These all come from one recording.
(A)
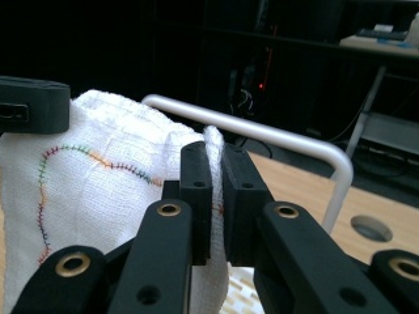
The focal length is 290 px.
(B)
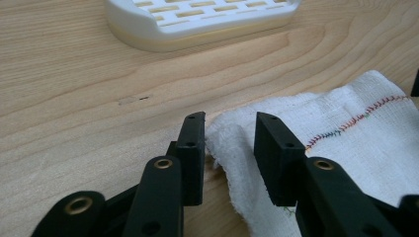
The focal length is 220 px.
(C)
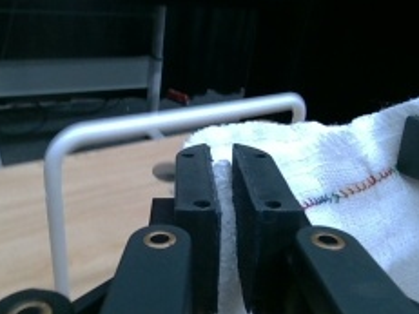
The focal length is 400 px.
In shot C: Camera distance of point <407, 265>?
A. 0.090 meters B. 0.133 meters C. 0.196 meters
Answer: B
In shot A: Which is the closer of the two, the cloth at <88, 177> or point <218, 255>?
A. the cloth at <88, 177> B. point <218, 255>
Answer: B
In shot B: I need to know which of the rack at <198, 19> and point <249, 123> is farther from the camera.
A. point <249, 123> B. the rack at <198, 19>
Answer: B
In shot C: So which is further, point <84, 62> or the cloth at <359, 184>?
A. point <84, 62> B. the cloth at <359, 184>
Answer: A
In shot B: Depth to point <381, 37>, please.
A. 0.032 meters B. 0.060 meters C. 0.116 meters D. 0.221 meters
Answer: D
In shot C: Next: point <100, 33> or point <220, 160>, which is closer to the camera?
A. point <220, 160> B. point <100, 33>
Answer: A
